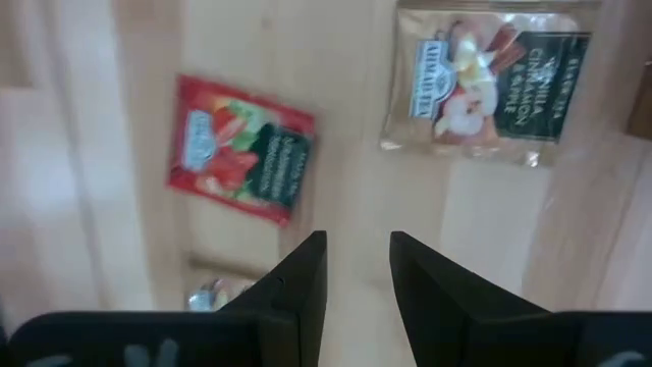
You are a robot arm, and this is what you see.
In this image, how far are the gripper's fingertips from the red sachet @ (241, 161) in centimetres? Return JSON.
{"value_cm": 9.2}
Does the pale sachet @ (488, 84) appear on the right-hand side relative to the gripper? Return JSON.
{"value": true}
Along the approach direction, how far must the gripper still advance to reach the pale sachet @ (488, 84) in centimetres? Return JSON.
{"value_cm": 5.1}
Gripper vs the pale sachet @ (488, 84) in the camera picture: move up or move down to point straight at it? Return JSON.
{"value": "up"}
